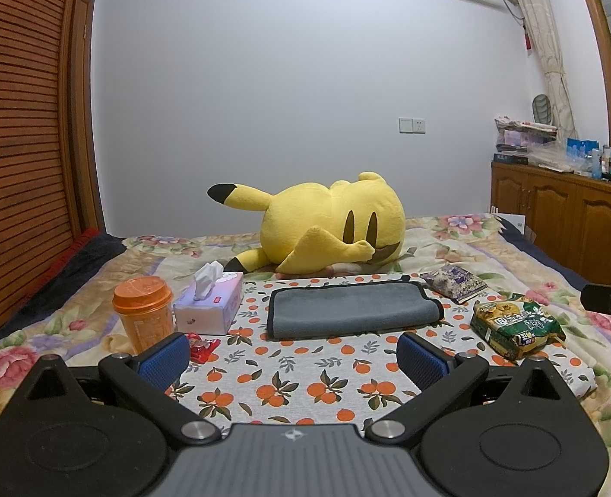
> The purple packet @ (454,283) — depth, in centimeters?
60.5 cm.
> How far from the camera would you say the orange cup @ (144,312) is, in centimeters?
34.7 cm.
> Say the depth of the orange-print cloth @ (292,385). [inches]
15.2 in.
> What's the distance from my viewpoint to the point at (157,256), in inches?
35.6 in.
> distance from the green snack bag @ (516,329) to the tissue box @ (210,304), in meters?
0.486 m.
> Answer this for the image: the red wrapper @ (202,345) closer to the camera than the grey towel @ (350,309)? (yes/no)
Yes.
